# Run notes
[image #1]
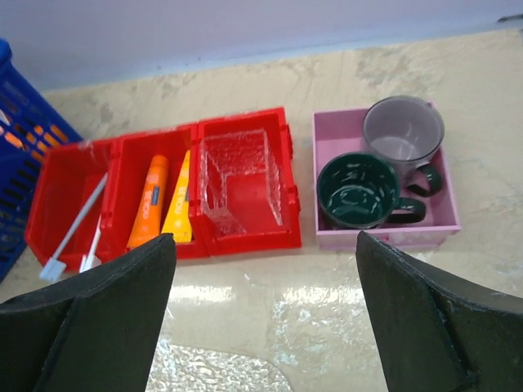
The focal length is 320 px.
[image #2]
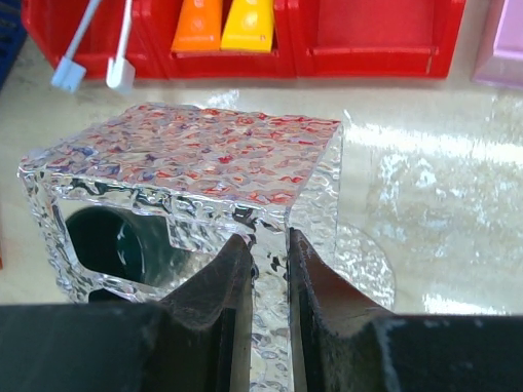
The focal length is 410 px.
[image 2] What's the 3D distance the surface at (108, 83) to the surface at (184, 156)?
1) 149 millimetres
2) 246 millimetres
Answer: 2
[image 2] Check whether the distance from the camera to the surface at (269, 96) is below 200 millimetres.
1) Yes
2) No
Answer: 2
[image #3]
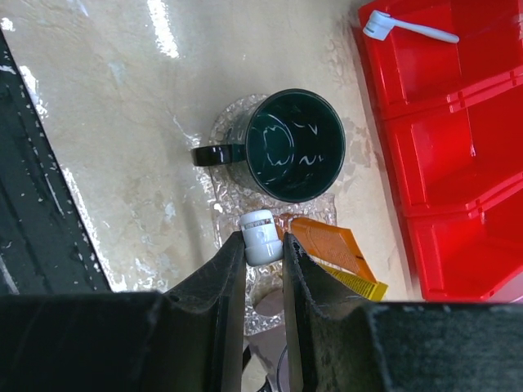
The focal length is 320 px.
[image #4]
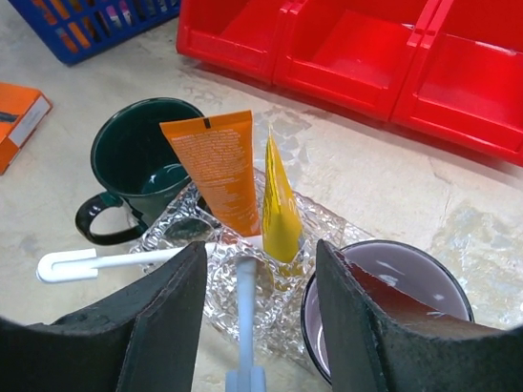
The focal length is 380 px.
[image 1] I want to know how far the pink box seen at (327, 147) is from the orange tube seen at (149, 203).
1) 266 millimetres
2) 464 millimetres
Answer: 1
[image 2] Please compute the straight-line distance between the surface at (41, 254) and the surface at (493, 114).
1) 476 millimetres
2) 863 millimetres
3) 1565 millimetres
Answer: 1
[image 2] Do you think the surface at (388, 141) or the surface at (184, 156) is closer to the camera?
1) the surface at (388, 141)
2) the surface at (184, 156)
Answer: 2
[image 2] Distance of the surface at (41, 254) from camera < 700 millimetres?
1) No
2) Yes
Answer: 2
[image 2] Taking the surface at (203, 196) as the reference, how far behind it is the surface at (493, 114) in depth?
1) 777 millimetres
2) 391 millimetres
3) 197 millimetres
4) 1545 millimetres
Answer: 3
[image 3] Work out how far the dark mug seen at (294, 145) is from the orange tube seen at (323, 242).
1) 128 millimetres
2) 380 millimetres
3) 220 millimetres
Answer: 1
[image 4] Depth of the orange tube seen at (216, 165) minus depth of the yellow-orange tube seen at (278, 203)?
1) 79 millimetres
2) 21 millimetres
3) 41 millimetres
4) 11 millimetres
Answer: 3
